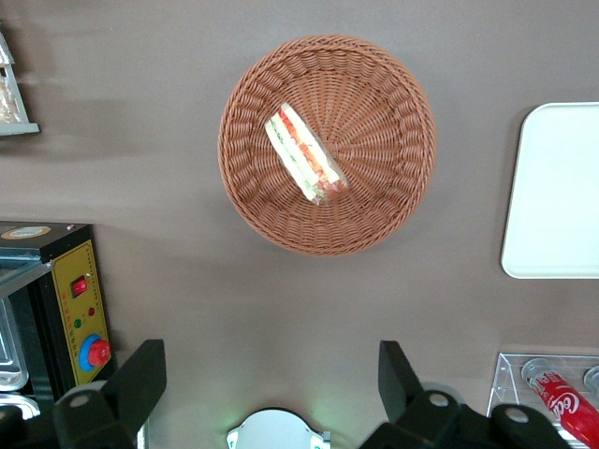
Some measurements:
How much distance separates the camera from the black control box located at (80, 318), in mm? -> 563
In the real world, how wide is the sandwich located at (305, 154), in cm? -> 5
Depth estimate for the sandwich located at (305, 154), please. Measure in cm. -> 45
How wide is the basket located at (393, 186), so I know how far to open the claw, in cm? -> 29
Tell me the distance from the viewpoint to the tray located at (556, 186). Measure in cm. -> 54
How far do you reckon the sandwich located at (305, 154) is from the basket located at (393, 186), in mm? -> 159
